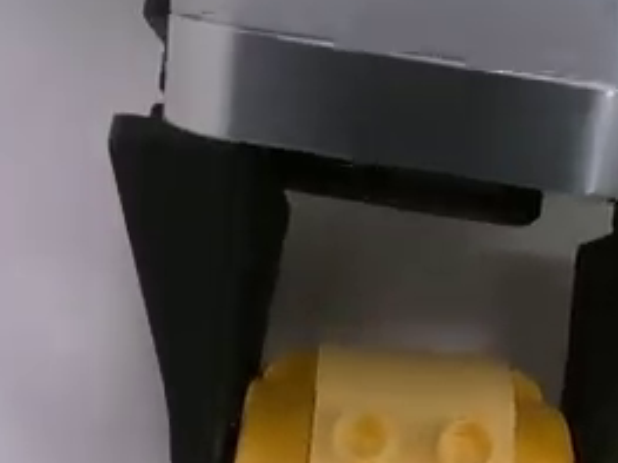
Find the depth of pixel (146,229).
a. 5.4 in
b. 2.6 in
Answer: a. 5.4 in
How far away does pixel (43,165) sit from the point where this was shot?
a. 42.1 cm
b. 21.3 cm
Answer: b. 21.3 cm
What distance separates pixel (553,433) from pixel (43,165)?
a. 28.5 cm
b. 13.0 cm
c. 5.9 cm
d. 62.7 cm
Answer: b. 13.0 cm
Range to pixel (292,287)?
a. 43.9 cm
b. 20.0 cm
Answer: b. 20.0 cm
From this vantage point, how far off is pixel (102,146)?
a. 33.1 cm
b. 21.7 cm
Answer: b. 21.7 cm
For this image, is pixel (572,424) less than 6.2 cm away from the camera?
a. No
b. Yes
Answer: a. No
